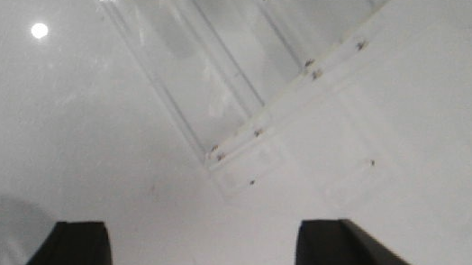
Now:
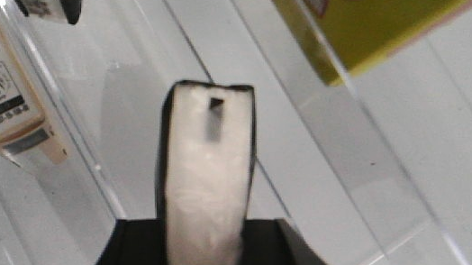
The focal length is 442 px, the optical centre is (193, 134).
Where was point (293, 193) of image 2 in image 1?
[326, 8]
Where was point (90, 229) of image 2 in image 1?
[175, 36]
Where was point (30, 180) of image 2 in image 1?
[131, 6]
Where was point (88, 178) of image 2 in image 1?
[171, 4]
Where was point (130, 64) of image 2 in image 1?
out of view
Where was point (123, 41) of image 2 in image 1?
out of view
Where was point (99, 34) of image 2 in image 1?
out of view
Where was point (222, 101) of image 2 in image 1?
out of view
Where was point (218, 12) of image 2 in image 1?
out of view
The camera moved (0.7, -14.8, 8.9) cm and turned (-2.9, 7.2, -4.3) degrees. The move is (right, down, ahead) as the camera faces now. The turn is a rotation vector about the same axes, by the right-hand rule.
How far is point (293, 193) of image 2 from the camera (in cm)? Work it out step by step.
Same point in image 1: (326, 8)
Lens distortion: small
Without the rotation = (326, 8) rotated by (2.9, -7.2, 4.3) degrees = (279, -4)
Disparity in y = -4 − 193 = -197 px
Pixels from centre = -4 − 134 = -138 px
Depth = (focal length × move down − pixels from centre × move ahead) / disparity = (442 × (-14.8) − (-138) × 8.9) / (-197) = (-6541.6 − (-1228.2)) / (-197) = -5313.4 / (-197) = 27.0 cm
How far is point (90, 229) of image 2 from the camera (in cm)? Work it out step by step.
Same point in image 1: (175, 36)
Lens distortion: small
Without the rotation = (175, 36) rotated by (2.9, -7.2, 4.3) degrees = (127, 8)
Disparity in y = 8 − 229 = -221 px
Pixels from centre = 8 − 134 = -126 px
Depth = (focal length × move down − pixels from centre × move ahead) / disparity = (442 × (-14.8) − (-126) × 8.9) / (-221) = (-6541.6 − (-1121.4)) / (-221) = -5420.2 / (-221) = 24.5 cm
